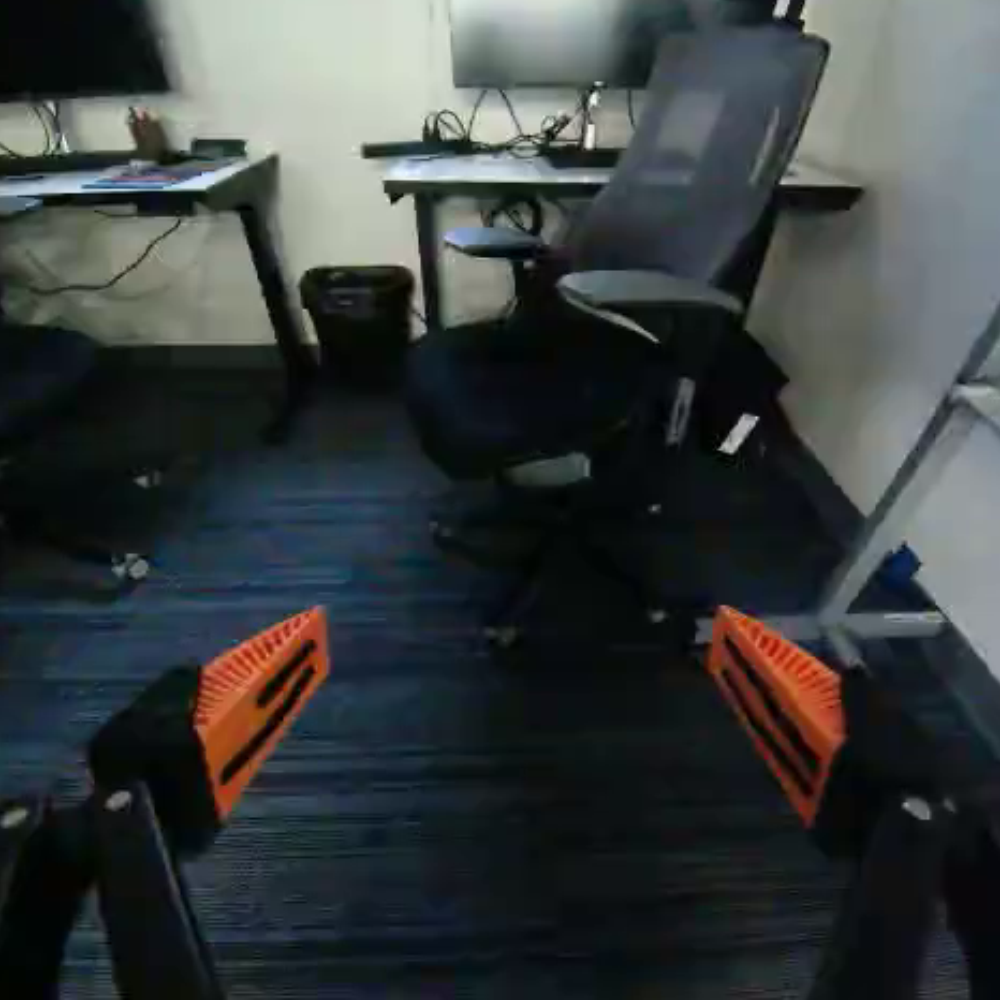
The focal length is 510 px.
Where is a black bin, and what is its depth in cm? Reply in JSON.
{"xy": [359, 320], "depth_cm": 180.3}
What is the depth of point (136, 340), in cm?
207.4
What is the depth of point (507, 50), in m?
1.42
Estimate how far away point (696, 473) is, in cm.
162.1
